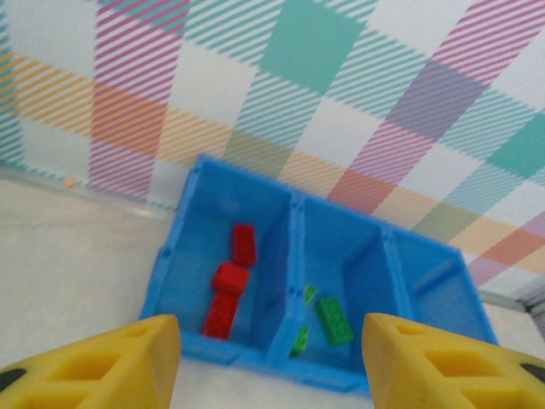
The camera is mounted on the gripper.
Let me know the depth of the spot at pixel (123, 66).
0.382 m
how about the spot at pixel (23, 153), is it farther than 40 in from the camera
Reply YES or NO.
NO
